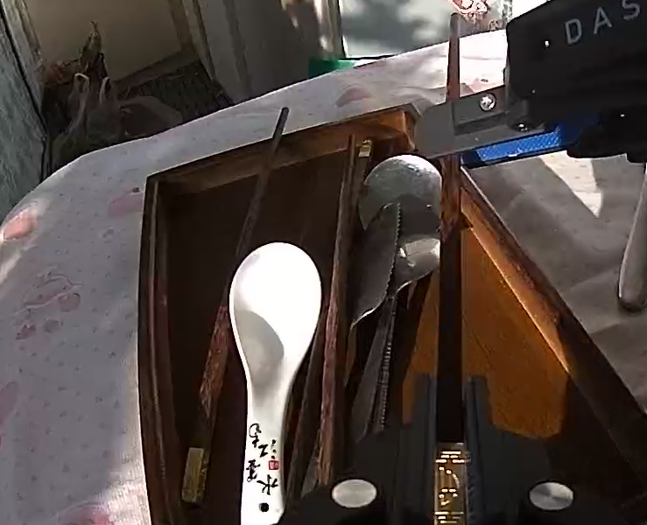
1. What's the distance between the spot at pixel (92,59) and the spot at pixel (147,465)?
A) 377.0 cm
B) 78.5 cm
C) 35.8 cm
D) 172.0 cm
D
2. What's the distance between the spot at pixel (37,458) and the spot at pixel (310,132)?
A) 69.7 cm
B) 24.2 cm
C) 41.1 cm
B
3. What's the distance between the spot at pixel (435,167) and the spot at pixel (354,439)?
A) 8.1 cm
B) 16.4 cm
B
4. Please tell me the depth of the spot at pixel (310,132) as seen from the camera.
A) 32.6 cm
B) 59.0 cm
A
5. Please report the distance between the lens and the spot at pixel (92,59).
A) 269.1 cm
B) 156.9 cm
B
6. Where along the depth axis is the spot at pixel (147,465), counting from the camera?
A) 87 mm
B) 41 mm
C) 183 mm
C
